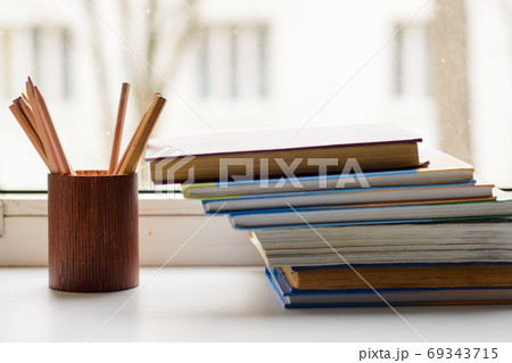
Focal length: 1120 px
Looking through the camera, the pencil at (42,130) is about 36.4 inches away.
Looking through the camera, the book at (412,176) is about 33.8 inches away.
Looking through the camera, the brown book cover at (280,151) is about 33.8 inches away.
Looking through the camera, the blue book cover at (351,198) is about 34.0 inches away.
